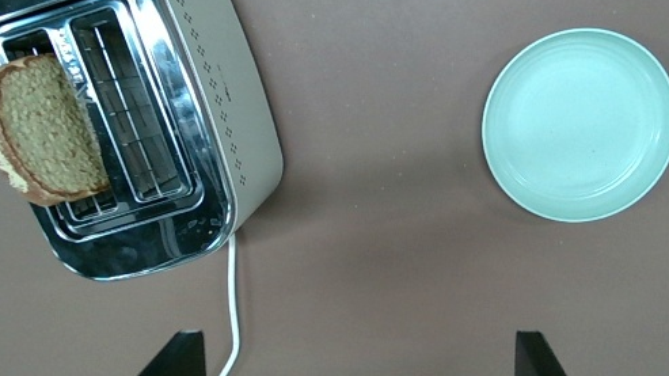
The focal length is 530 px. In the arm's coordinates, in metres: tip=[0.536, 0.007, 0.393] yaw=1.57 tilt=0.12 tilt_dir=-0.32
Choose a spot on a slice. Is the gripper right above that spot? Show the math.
Slice: at (35, 133)
Going straight down, the gripper lands at: (400, 124)
Offset right in the picture ≈ -0.243 m
Offset up in the picture ≈ 0.033 m
Picture right, in the arm's axes = (cos(yaw), sin(yaw)) = (cos(1.57), sin(1.57)) = (0.001, 1.000)
Picture up, in the arm's axes = (-sin(yaw), cos(yaw)) = (-1.000, 0.001)
Move = offset right × picture right + offset up × picture up = -0.243 × (0.001, 1.000) + 0.033 × (-1.000, 0.001) = (-0.033, -0.243) m
New position = tip + move = (0.536, 0.007) + (-0.033, -0.243) = (0.503, -0.236) m
Length of the move = √((-0.033)² + (-0.243)²) = 0.245 m
Lined up (within 0.02 m)? 0.245 ≥ 0.02, so no
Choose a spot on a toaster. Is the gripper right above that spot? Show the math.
Toaster: at (141, 29)
Going straight down, the gripper lands at: (400, 124)
Offset right in the picture ≈ -0.174 m
Offset up in the picture ≈ 0.102 m
Picture right, in the arm's axes = (cos(yaw), sin(yaw)) = (cos(1.57), sin(1.57)) = (0.001, 1.000)
Picture up, in the arm's axes = (-sin(yaw), cos(yaw)) = (-1.000, 0.001)
Move = offset right × picture right + offset up × picture up = -0.174 × (0.001, 1.000) + 0.102 × (-1.000, 0.001) = (-0.102, -0.174) m
New position = tip + move = (0.536, 0.007) + (-0.102, -0.174) = (0.434, -0.167) m
Length of the move = √((-0.102)² + (-0.174)²) = 0.202 m
Lined up (within 0.02 m)? 0.202 ≥ 0.02, so no
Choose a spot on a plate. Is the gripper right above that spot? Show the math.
Plate: at (582, 120)
Going straight down, the gripper lands at: (400, 124)
Offset right in the picture ≈ 0.192 m
Offset up in the picture ≈ 0.002 m
Picture right, in the arm's axes = (cos(yaw), sin(yaw)) = (cos(1.57), sin(1.57)) = (0.001, 1.000)
Picture up, in the arm's axes = (-sin(yaw), cos(yaw)) = (-1.000, 0.001)
Move = offset right × picture right + offset up × picture up = 0.192 × (0.001, 1.000) + 0.002 × (-1.000, 0.001) = (-0.002, 0.192) m
New position = tip + move = (0.536, 0.007) + (-0.002, 0.192) = (0.534, 0.199) m
Length of the move = √((-0.002)² + 0.192²) = 0.192 m
Lined up (within 0.02 m)? 0.192 ≥ 0.02, so no
